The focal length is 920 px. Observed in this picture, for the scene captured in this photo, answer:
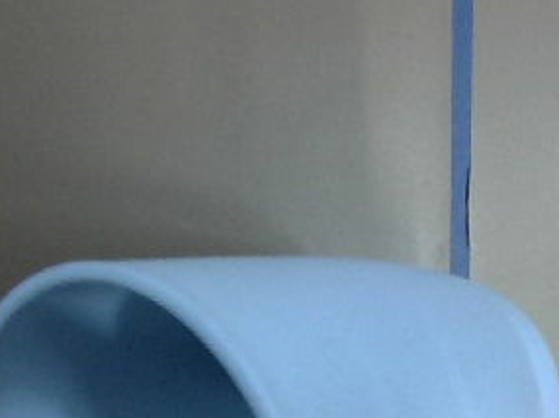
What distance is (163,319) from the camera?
0.183 metres

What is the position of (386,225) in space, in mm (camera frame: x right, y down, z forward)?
(28, 4, 236)

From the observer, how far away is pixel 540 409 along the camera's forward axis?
0.178 meters

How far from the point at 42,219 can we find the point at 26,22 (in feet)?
0.112

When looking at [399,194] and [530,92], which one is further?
[530,92]

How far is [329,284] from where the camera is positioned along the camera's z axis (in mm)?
149

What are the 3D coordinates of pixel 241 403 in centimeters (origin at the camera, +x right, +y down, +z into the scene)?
(-0.8, 4.3, 20.2)

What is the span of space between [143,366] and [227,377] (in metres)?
0.023

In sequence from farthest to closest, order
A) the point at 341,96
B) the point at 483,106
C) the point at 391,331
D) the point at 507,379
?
the point at 483,106 > the point at 341,96 > the point at 507,379 > the point at 391,331

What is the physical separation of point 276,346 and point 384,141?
0.116 m

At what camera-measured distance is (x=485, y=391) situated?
0.160 m

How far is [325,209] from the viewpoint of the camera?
0.722 feet

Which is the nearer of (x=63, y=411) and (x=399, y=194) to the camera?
(x=63, y=411)

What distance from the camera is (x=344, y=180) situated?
0.735 ft

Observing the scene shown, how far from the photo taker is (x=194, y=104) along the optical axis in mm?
189

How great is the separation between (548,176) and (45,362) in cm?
18.4

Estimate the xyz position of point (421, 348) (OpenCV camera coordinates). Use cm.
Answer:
(2.3, 2.3, 14.8)

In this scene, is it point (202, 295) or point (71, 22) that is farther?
point (71, 22)

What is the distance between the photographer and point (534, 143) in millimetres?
284

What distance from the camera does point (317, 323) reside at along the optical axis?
136mm

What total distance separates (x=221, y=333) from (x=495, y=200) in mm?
166

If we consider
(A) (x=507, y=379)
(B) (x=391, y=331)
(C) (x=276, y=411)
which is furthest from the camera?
(A) (x=507, y=379)

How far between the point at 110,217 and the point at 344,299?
0.055m
